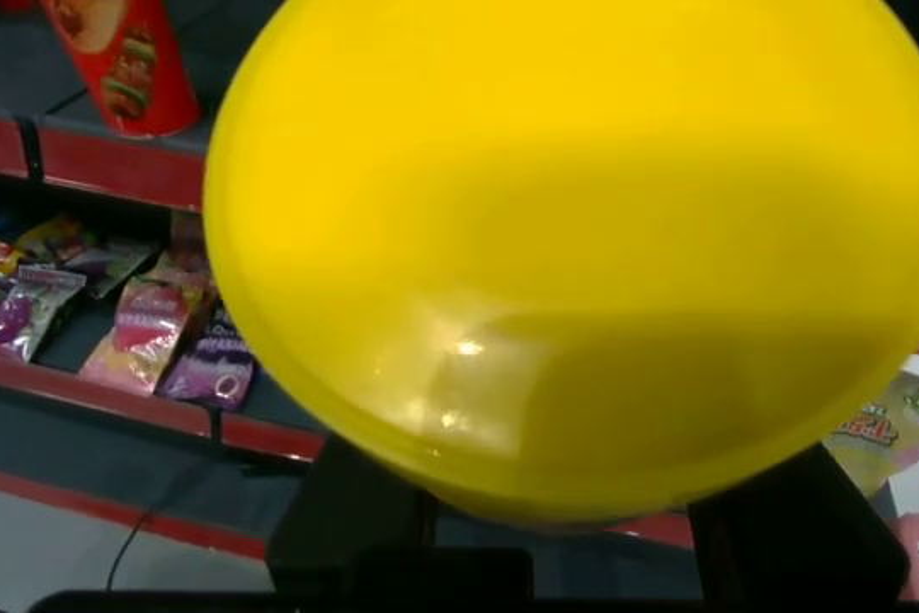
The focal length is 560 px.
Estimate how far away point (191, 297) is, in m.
0.80
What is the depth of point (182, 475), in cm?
104.8
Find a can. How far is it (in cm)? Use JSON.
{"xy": [118, 33], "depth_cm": 35.0}
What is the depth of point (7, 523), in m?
1.08
